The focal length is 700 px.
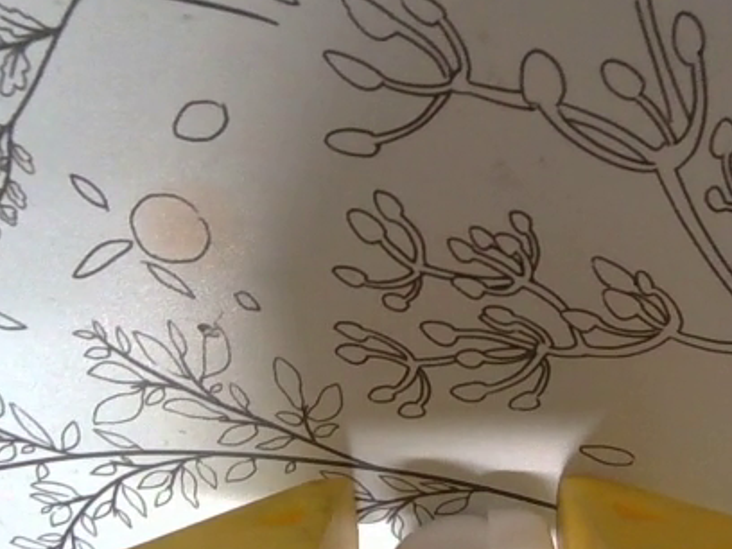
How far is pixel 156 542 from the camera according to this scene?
0.077 m

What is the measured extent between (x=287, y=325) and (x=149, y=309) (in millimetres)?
17

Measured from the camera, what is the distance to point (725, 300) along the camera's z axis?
0.072m

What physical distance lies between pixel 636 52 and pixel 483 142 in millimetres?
17

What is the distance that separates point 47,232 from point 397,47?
0.046 m

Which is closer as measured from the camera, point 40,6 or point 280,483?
point 40,6

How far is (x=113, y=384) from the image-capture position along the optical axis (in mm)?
95

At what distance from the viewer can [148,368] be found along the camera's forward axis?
9.2 centimetres

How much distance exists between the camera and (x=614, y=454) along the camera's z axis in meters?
0.085

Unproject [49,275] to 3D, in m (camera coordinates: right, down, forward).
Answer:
(-0.037, 0.000, 0.088)

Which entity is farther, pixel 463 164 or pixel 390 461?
pixel 390 461

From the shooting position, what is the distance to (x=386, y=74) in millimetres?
67

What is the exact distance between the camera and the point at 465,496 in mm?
93

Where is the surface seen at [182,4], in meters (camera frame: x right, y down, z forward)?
(-0.017, -0.026, 0.068)

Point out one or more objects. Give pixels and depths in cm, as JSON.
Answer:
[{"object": "table", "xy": [589, 27], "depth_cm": 6.1}]

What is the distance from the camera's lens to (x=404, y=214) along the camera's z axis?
2.93 inches

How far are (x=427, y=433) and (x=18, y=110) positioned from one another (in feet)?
0.194
